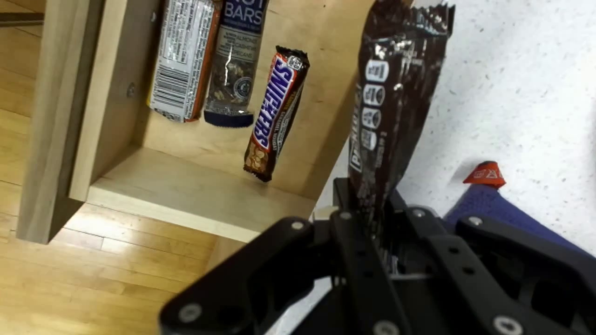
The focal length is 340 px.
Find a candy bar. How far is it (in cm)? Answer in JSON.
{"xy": [278, 114], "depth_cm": 29.4}
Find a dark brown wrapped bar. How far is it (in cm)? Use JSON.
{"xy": [396, 98], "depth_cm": 11.3}
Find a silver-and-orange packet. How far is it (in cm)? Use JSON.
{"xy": [181, 61], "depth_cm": 27.6}
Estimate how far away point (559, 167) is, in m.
0.207
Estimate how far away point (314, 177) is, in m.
0.364
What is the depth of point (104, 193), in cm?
24.8
